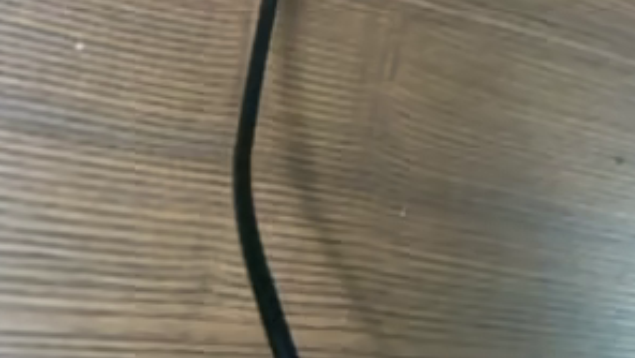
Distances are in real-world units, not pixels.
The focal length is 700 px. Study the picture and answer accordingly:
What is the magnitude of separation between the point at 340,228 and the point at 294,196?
0.015 m

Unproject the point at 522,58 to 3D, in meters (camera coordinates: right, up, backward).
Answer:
(0.060, 0.035, -0.201)

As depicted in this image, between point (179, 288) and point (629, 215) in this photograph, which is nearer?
point (179, 288)

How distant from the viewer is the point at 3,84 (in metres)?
0.166

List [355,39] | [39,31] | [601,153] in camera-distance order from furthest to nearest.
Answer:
[601,153], [355,39], [39,31]

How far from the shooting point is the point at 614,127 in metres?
0.212

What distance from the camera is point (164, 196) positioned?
0.175m

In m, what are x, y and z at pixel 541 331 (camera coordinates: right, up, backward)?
(0.070, -0.047, -0.207)

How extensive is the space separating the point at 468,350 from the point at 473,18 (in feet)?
0.314

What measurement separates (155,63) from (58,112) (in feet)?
0.080

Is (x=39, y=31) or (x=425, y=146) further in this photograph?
(x=425, y=146)

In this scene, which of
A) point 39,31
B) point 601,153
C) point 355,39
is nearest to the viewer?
point 39,31

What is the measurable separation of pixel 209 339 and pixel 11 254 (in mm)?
49

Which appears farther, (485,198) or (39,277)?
(485,198)

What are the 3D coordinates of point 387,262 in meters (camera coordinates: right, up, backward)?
(0.020, -0.023, -0.192)

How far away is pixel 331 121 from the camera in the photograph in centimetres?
18.6

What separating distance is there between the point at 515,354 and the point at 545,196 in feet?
0.163

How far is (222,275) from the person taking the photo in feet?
0.589

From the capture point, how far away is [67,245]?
170 millimetres

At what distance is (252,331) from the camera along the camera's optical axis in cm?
18.2

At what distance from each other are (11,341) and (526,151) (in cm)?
14.4

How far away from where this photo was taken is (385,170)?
191 millimetres

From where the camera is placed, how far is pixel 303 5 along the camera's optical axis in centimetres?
18.3
